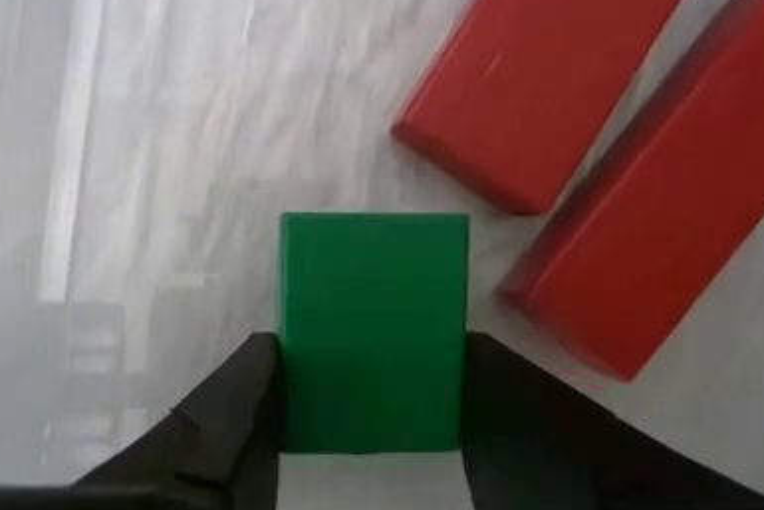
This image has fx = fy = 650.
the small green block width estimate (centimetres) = 2.8
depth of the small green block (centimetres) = 9.8
